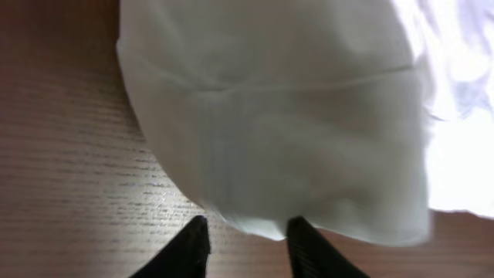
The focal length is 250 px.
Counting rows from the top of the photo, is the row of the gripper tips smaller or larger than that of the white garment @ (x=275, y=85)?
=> Larger
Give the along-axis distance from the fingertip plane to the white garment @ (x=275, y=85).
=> 5 centimeters
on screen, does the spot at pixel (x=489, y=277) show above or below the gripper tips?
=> Below
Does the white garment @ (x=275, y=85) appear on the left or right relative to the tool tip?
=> Right
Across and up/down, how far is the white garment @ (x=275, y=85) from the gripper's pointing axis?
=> 1 centimeter right, 4 centimeters up
